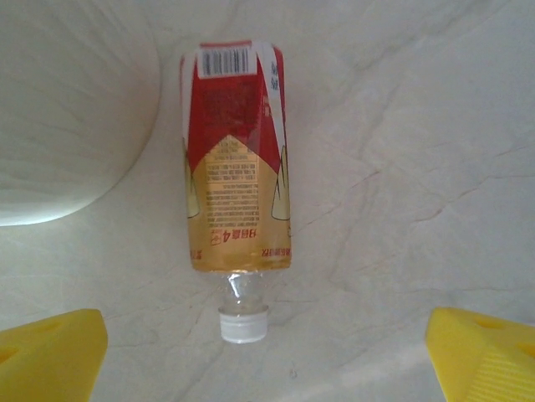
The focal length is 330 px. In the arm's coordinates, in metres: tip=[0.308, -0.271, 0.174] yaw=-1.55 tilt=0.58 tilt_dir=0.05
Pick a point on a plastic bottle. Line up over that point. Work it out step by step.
Plastic bottle: pixel (238, 160)
Going straight down, the gripper lands at: (268, 275)
Gap right in the image ≈ -0.016 m
Gap up in the image ≈ 0.069 m
Image right, in the arm's axes = (cos(yaw), sin(yaw)) = (cos(-1.55), sin(-1.55)) = (0.021, -1.000)
Image up, in the arm's axes = (-sin(yaw), cos(yaw)) = (1.000, 0.021)
Move = gap right * image right + gap up * image up = -0.016 * (0.021, -1.000) + 0.069 * (1.000, 0.021) = (0.069, 0.017) m
Target = tip + move = (0.308, -0.271) + (0.069, 0.017) = (0.377, -0.254) m
Distance to move = sqrt(0.069^2 + 0.017^2) = 0.071 m
Already lined up (within 0.02 m)? 0.071 >= 0.02, so no
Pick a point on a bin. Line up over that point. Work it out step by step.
Bin: pixel (68, 110)
Going straight down, the gripper lands at: (268, 275)
Gap right in the image ≈ -0.096 m
Gap up in the image ≈ 0.089 m
Image right, in the arm's axes = (cos(yaw), sin(yaw)) = (cos(-1.55), sin(-1.55)) = (0.021, -1.000)
Image up, in the arm's axes = (-sin(yaw), cos(yaw)) = (1.000, 0.021)
Move = gap right * image right + gap up * image up = -0.096 * (0.021, -1.000) + 0.089 * (1.000, 0.021) = (0.087, 0.098) m
Target = tip + move = (0.308, -0.271) + (0.087, 0.098) = (0.395, -0.173) m
Distance to move = sqrt(0.087^2 + 0.098^2) = 0.131 m
Already lined up (within 0.02 m)? 0.131 >= 0.02, so no
